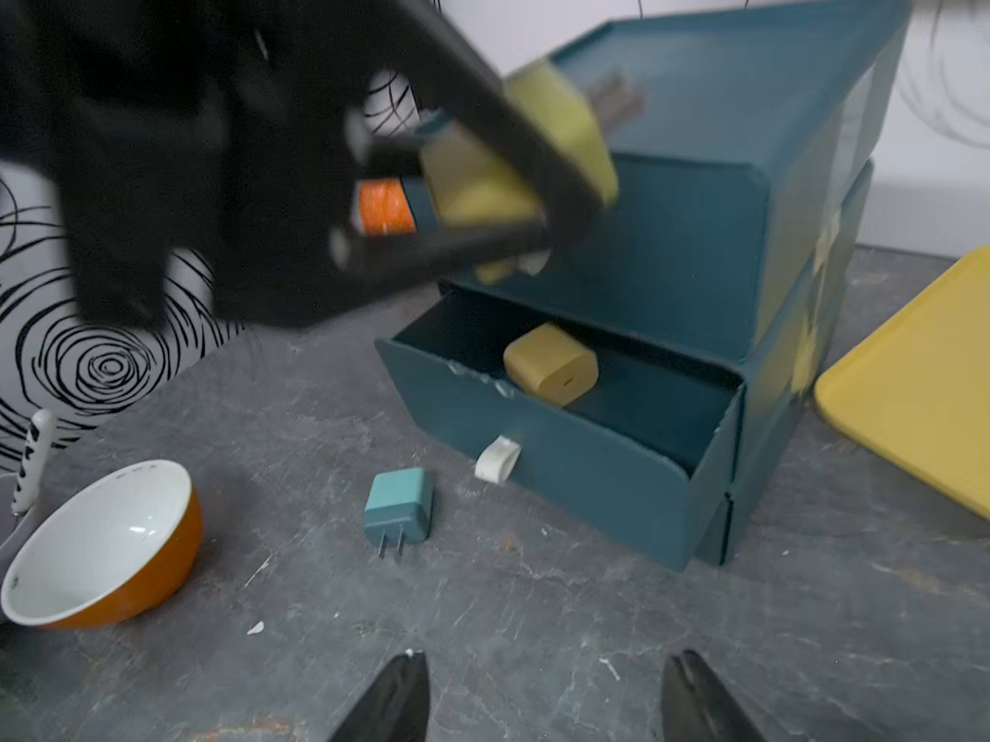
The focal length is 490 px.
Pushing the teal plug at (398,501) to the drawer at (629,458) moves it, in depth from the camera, closer
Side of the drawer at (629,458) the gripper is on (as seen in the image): left
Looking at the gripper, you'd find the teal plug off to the left in this shot.
